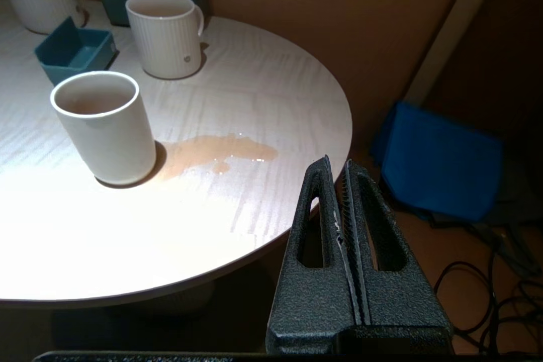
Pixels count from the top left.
Lengthwise, the smooth white cup comes in at around 120 millimeters.
The smooth white cup has a width of 73 millimeters.
